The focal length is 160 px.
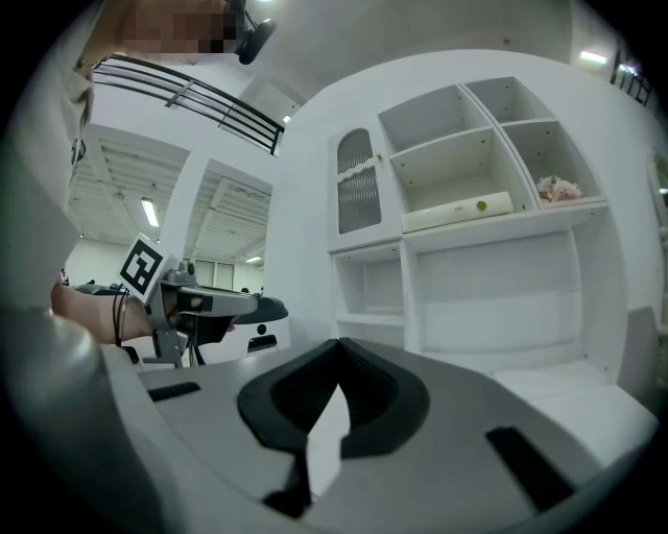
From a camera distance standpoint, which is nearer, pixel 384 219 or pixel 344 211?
pixel 384 219

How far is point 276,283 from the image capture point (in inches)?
52.14

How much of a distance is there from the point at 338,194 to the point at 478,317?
72.9 cm

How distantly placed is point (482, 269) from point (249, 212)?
3039 millimetres

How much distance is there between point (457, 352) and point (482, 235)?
0.439 meters

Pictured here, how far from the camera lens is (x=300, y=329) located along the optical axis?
105.5 centimetres

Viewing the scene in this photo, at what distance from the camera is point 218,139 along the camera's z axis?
1128 mm

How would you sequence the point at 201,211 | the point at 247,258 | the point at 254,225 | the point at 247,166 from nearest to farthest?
the point at 247,166, the point at 201,211, the point at 254,225, the point at 247,258

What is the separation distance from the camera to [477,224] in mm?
320

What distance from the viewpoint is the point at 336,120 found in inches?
42.89

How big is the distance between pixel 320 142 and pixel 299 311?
142.3cm

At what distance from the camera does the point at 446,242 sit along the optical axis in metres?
0.470

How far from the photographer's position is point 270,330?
749 mm

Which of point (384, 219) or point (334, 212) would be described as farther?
point (334, 212)

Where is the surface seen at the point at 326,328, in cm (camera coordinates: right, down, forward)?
(-6.9, 38.7, 90.2)

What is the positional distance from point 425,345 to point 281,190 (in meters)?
1.744

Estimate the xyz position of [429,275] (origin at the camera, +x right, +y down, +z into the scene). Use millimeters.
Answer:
(376, 51, 593)

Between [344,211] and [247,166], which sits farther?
[247,166]

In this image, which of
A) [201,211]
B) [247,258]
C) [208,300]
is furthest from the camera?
[247,258]

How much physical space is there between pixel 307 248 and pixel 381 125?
2.774 ft

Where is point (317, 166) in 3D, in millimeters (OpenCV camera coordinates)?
(-161, -789, 1157)

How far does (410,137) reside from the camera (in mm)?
641

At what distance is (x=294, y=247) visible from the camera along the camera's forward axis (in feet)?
3.945
